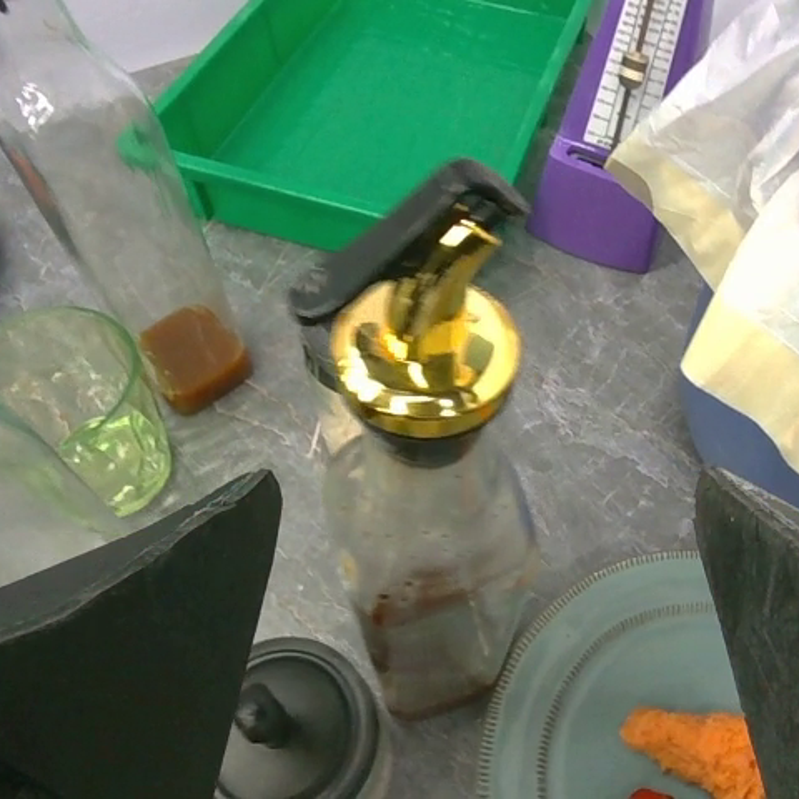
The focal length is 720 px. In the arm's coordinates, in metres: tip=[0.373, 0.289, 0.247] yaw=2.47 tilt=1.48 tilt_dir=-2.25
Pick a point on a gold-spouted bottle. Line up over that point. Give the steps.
Gold-spouted bottle: at (430, 500)
Going straight down, the gripper lands at: (474, 535)
Offset right in the picture ~ -0.011 m
Offset up in the picture ~ 0.003 m
Picture right, in the arm's axes = (cos(yaw), sin(yaw)) = (cos(2.47), sin(2.47)) = (-0.783, 0.622)
Picture up, in the arm's axes = (-sin(yaw), cos(yaw)) = (-0.622, -0.783)
Move = offset right * picture right + offset up * picture up = -0.011 * (-0.783, 0.622) + 0.003 * (-0.622, -0.783) = (0.007, -0.009) m
New position = tip + move = (0.373, 0.289) + (0.007, -0.009) = (0.380, 0.280) m
Distance to move = sqrt(0.007**2 + (-0.009)**2) = 0.011 m
Lined up before the move (within 0.02 m)? 0.011 < 0.02, so yes
